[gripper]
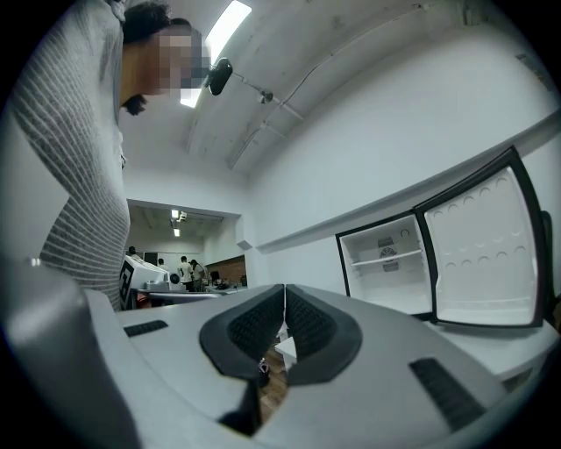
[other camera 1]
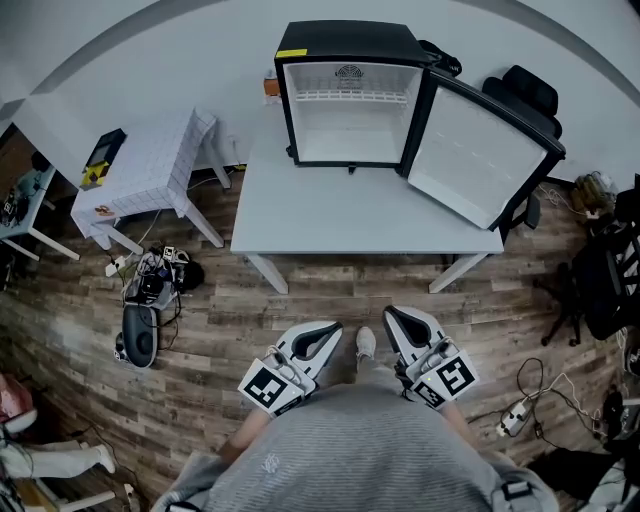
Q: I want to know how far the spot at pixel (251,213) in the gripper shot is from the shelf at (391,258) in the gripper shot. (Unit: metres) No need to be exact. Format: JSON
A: {"estimate_m": 2.6}
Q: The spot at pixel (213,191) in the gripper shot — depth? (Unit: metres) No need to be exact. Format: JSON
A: {"estimate_m": 2.4}
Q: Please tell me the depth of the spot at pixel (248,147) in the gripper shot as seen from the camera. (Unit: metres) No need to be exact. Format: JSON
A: {"estimate_m": 2.4}
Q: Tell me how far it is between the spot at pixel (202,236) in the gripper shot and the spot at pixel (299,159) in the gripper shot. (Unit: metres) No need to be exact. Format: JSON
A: {"estimate_m": 5.3}
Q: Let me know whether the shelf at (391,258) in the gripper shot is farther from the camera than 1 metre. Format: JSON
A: {"estimate": false}
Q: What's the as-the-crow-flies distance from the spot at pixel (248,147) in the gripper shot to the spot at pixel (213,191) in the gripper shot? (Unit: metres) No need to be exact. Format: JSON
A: {"estimate_m": 1.1}
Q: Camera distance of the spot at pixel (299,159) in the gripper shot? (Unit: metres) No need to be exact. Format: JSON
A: {"estimate_m": 1.8}
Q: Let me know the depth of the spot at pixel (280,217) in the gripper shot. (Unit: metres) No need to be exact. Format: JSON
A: {"estimate_m": 2.0}
